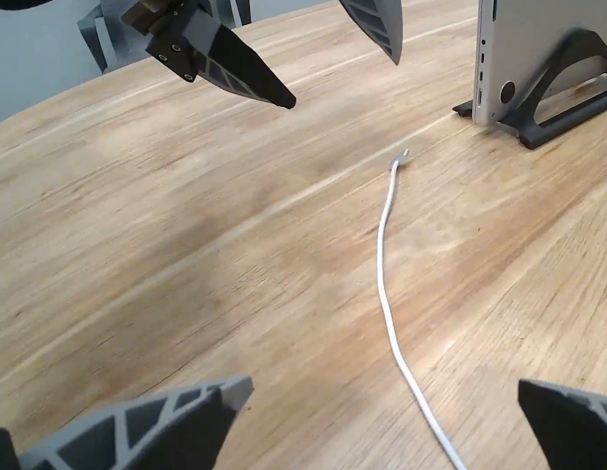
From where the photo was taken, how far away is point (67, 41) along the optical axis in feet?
5.344

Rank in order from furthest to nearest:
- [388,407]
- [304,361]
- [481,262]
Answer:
1. [481,262]
2. [304,361]
3. [388,407]

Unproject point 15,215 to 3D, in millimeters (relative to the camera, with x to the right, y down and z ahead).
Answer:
(-267, -20, 394)

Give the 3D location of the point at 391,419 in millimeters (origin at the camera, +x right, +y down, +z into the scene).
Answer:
(39, 87, 190)

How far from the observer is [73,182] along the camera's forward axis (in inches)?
16.44

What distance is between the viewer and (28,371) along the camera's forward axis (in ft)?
0.824

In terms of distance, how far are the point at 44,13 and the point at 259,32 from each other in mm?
1315

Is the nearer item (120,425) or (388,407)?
(120,425)

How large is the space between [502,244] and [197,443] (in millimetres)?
236

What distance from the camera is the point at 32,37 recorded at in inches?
61.59

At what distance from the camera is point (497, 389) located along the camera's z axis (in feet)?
0.623

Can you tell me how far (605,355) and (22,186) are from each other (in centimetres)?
51.8

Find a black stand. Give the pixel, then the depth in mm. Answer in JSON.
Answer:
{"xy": [584, 87], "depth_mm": 416}

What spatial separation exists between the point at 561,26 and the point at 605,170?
5.54 inches

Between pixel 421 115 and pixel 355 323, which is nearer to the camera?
pixel 355 323

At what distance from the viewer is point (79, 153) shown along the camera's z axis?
46.3 centimetres

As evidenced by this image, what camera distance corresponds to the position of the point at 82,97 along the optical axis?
60.2 cm

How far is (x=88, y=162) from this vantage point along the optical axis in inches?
17.51
